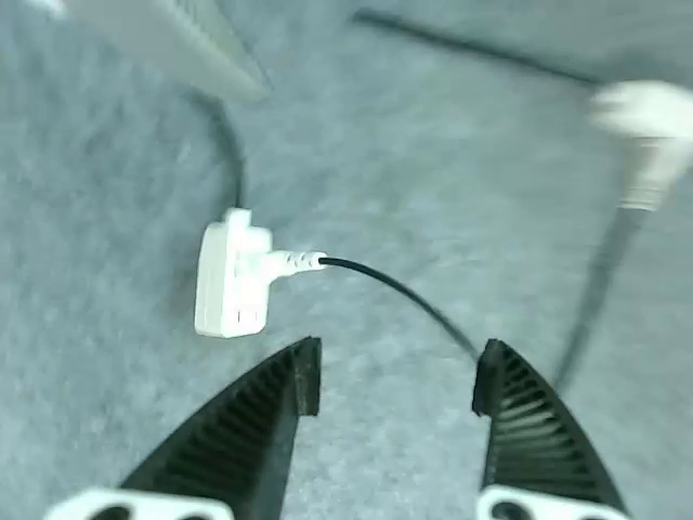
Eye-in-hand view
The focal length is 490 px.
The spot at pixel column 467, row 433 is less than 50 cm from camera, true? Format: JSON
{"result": true}
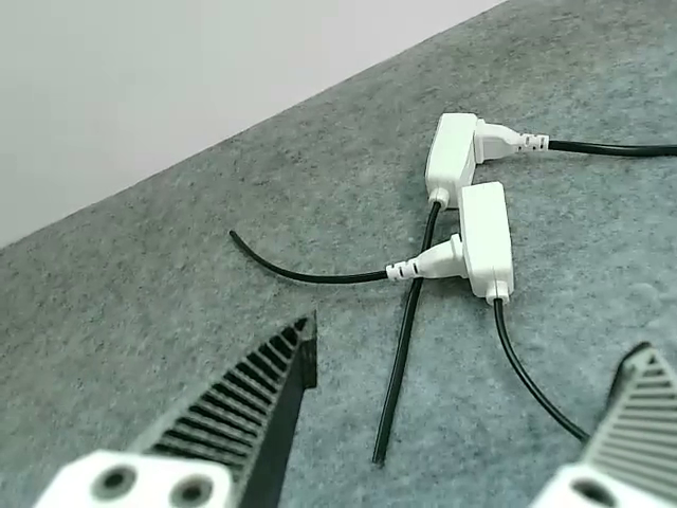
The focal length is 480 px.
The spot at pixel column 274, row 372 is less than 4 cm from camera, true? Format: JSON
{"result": false}
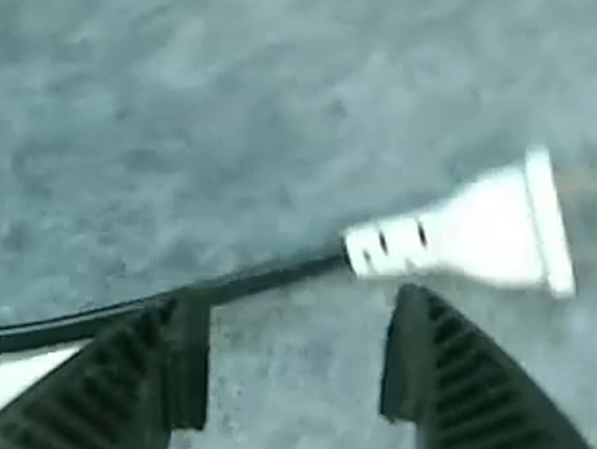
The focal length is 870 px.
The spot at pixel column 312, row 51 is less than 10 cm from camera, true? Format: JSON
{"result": false}
